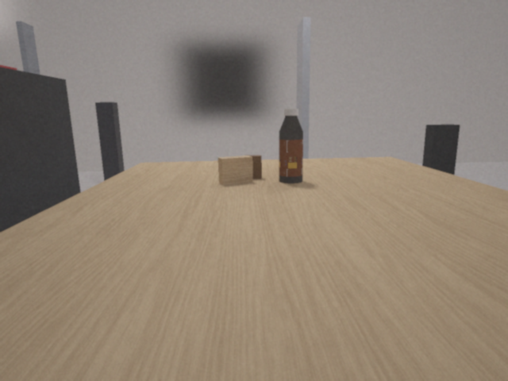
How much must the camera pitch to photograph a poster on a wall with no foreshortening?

About 13°

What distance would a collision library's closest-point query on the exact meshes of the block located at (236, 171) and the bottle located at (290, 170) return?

About 5.7 centimetres

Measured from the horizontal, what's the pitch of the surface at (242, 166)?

About 90°

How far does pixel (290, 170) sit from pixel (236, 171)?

About 11.4 centimetres

